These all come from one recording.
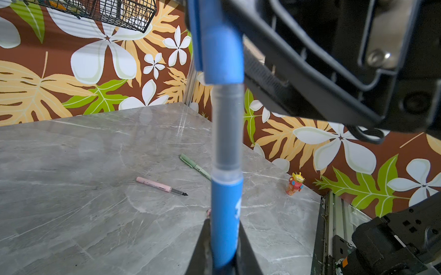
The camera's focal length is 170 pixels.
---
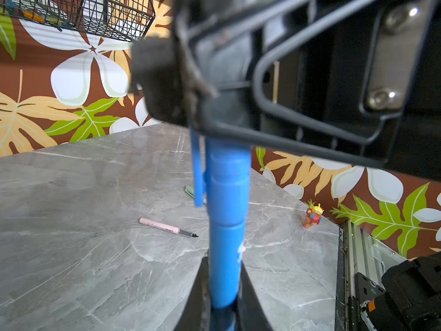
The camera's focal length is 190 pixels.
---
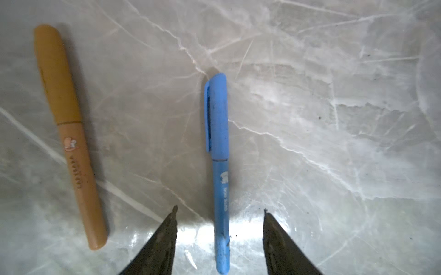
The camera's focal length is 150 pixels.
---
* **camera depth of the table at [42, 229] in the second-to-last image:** 12.3 inches
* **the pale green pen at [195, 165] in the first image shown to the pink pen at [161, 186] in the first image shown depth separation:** 3.7 inches
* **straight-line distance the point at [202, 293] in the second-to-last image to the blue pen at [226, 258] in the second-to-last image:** 0.7 inches
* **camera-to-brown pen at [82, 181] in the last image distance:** 3.9 inches
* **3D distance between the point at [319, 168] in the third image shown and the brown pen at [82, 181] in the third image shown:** 7.1 inches
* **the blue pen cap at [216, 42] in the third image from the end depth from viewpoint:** 1.8 inches
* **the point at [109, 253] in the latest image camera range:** 4.4 inches
